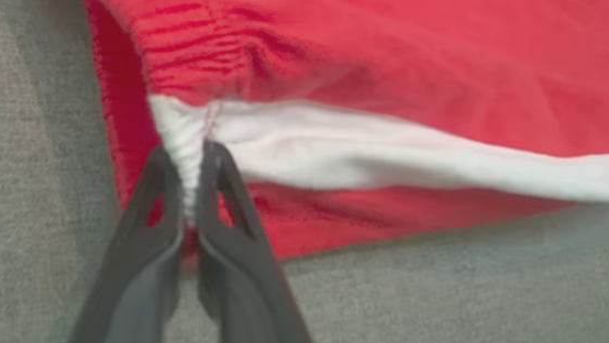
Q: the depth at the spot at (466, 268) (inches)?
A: 7.7 in
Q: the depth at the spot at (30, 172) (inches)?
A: 4.5 in
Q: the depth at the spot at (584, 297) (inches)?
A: 9.2 in
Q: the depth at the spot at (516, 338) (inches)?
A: 8.0 in
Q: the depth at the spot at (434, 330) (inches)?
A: 7.1 in
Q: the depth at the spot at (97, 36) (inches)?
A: 4.9 in
